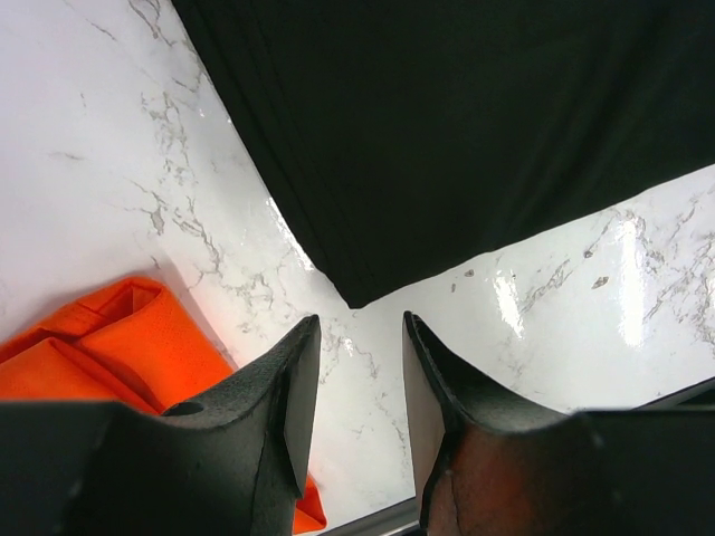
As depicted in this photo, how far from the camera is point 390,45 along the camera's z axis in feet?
0.559

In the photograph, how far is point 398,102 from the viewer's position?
7.15 inches

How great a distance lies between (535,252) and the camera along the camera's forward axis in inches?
9.39

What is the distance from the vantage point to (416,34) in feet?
0.558

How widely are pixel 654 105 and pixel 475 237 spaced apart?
0.100 meters

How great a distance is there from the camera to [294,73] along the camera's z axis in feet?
0.554

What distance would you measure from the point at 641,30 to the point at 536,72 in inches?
1.88

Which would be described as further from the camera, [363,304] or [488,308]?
[488,308]

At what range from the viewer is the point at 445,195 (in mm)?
206

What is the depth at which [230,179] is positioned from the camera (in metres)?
0.188

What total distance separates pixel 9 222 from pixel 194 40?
10.9 centimetres

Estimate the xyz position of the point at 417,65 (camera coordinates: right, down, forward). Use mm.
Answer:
(22, -83, 176)

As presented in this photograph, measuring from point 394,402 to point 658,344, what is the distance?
18.7 centimetres

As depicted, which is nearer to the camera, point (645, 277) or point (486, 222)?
point (486, 222)

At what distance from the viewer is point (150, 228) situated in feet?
0.631

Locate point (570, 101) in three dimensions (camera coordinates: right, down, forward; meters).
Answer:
(0.092, -0.075, 0.194)

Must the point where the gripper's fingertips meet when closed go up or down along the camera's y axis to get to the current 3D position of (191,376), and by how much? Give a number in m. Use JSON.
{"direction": "down", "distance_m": 0.034}

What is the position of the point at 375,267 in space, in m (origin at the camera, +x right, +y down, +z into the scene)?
(0.006, -0.001, 0.217)

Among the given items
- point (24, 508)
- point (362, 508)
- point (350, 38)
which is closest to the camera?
point (24, 508)

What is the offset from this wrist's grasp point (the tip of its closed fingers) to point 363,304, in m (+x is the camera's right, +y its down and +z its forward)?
(0.002, -0.001, 0.077)

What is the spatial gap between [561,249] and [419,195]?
0.307 feet

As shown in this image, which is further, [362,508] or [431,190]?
[362,508]

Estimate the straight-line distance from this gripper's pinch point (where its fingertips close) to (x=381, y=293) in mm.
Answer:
74

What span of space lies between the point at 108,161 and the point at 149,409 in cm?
11.9

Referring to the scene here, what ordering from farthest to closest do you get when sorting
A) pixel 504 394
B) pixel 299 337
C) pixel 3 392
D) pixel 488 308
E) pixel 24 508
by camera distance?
pixel 488 308 > pixel 3 392 > pixel 299 337 > pixel 504 394 > pixel 24 508

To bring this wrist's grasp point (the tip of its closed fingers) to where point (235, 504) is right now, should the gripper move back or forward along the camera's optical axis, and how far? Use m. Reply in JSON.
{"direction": "back", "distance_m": 0.089}

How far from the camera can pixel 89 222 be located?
18.6 centimetres
